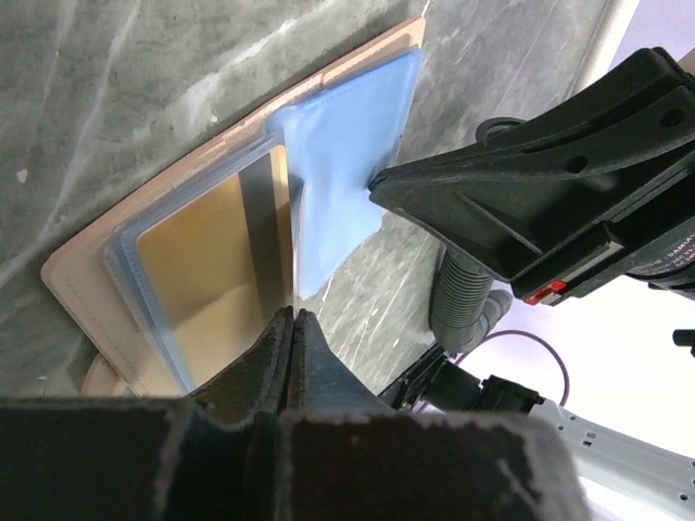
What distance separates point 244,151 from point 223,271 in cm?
4.0

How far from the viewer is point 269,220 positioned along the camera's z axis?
0.158 m

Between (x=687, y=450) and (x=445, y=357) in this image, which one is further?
(x=687, y=450)

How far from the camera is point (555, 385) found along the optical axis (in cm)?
84.7

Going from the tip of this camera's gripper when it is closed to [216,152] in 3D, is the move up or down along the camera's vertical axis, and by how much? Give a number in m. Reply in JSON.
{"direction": "up", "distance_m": 0.049}

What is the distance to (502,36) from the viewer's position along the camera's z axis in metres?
0.293

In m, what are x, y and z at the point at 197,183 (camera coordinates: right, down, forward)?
(-0.041, -0.021, 0.126)

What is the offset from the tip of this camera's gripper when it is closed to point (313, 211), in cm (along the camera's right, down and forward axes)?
(0.2, -3.8, 3.6)

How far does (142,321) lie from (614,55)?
1.924ft

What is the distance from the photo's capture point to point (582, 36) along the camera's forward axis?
488 millimetres

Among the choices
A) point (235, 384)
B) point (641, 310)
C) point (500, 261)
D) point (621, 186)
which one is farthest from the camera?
point (641, 310)

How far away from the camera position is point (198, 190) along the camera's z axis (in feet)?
0.411

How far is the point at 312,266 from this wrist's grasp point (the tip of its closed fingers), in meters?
0.060

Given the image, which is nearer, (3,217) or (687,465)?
(3,217)

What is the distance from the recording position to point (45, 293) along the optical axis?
10.9 centimetres

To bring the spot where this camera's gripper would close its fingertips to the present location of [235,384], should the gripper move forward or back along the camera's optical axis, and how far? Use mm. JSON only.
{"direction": "back", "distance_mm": 64}

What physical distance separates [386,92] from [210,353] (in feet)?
0.400

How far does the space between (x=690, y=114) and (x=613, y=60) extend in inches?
17.79

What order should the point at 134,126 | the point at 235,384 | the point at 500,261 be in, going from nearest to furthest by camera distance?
the point at 235,384 < the point at 134,126 < the point at 500,261

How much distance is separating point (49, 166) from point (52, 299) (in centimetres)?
3.5

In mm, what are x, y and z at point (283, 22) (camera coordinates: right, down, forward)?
(-19, -69, 135)

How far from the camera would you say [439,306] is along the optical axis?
0.446m

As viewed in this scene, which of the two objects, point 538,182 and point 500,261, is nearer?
point 538,182

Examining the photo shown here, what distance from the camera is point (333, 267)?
22.4 cm

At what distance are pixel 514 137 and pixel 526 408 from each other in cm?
44.6

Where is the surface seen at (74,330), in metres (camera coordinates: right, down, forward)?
(-0.074, 0.019, 0.122)

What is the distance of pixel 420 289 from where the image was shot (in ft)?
1.367
